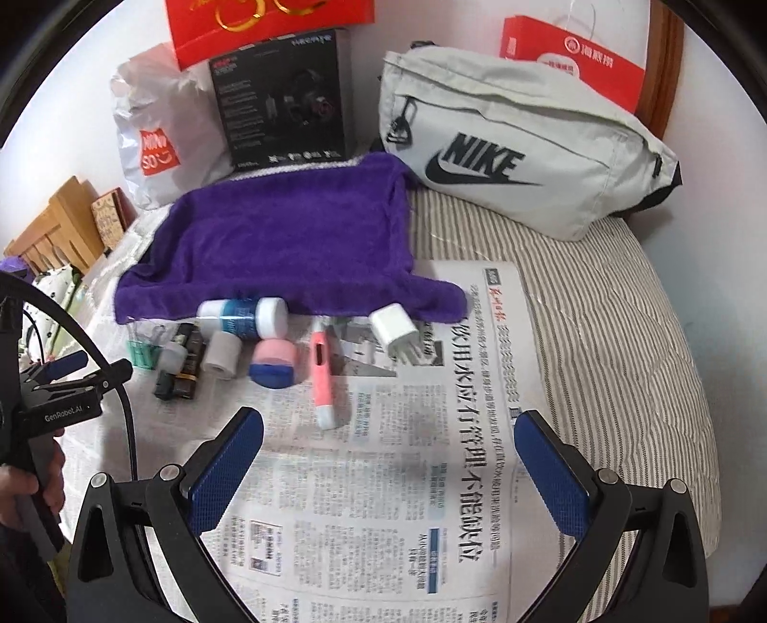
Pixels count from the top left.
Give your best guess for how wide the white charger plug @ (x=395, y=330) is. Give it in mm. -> 30 mm.
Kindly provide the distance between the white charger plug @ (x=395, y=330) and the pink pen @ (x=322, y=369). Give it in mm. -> 61 mm.
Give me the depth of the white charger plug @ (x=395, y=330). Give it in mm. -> 217 mm.
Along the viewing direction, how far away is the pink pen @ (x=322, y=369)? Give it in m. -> 0.210 m.
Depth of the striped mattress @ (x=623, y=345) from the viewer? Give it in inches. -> 9.1 in.
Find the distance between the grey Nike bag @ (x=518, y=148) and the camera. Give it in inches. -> 10.2 in.
